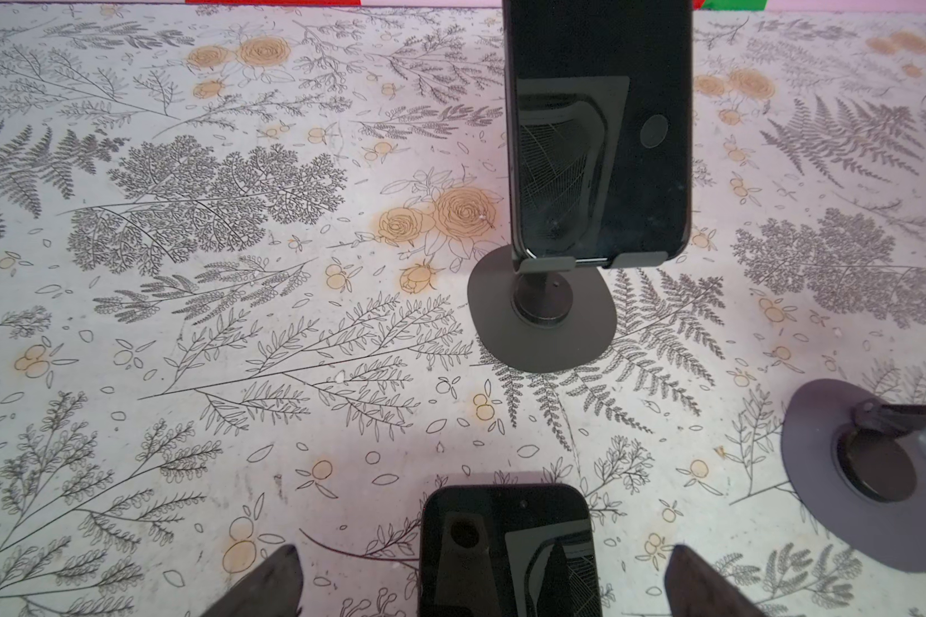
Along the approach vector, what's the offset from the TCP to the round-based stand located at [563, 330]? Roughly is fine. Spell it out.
Five inches.
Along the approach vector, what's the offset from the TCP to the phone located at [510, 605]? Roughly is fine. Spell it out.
One inch.
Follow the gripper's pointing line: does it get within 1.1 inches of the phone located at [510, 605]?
No.
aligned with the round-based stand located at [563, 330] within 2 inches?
Yes.
